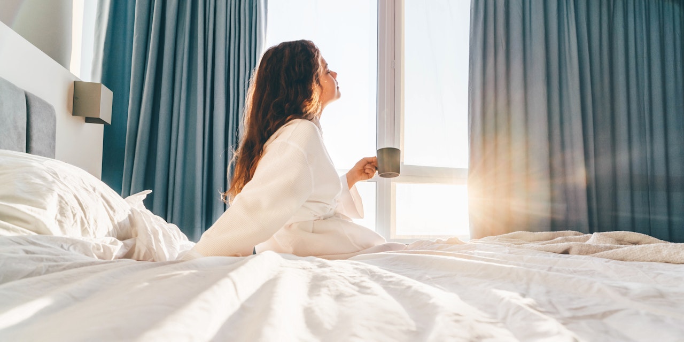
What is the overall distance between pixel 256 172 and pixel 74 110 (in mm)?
1144

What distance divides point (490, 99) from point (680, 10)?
2.10m

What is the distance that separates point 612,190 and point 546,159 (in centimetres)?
71

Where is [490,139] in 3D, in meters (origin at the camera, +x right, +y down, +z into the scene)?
(1.06, -0.22, 2.73)

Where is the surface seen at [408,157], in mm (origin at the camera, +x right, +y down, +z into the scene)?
(489, -100, 2812)

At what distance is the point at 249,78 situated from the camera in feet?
7.60

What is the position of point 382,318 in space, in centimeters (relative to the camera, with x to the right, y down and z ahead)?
(4, 15, 38)

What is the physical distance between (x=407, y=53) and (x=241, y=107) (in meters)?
1.32

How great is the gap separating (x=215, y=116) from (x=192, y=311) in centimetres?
205

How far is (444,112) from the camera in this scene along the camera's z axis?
284 centimetres

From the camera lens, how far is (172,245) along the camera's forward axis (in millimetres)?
1047

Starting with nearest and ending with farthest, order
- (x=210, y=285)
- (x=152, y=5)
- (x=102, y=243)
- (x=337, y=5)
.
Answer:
1. (x=210, y=285)
2. (x=102, y=243)
3. (x=152, y=5)
4. (x=337, y=5)

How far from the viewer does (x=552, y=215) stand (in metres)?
2.76

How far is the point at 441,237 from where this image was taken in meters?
2.81

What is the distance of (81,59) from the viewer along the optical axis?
2125mm

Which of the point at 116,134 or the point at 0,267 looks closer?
the point at 0,267

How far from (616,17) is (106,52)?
372 cm

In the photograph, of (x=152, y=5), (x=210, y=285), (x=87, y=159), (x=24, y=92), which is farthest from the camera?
(x=152, y=5)

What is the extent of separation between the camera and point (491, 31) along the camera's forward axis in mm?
2781

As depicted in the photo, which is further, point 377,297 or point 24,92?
point 24,92

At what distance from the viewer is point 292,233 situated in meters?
1.22

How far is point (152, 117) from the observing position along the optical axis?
2164mm

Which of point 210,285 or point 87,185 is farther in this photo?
point 87,185
